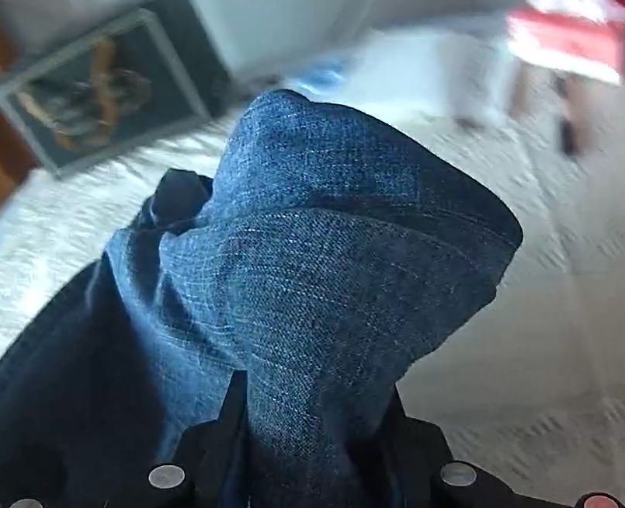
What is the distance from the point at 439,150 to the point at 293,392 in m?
0.333

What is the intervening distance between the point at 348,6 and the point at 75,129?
44.5 centimetres

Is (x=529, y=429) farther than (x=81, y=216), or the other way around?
(x=81, y=216)

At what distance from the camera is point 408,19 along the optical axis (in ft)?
2.231

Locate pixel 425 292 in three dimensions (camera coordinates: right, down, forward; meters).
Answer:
(0.024, 0.008, 0.099)

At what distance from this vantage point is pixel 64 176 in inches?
24.21

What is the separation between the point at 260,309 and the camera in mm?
101

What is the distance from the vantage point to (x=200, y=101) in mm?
529

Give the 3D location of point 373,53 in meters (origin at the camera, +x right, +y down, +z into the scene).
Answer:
(0.070, -0.227, 0.506)

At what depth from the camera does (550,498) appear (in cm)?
19.5

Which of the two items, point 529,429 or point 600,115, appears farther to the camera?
point 600,115

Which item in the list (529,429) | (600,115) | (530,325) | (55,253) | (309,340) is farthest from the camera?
(55,253)

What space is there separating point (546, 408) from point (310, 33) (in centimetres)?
67.3

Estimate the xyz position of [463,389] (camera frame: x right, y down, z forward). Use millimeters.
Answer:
(85, 76, 251)

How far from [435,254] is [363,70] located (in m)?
0.443

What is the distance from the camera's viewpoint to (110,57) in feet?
1.576

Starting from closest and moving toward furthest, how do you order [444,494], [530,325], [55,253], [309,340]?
1. [444,494]
2. [309,340]
3. [530,325]
4. [55,253]

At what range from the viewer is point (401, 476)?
0.078m

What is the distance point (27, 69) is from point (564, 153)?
0.595m

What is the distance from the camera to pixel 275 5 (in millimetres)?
683

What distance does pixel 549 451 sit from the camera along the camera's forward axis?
8.30 inches

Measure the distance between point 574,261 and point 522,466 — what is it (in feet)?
0.452

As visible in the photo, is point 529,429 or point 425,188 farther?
point 529,429
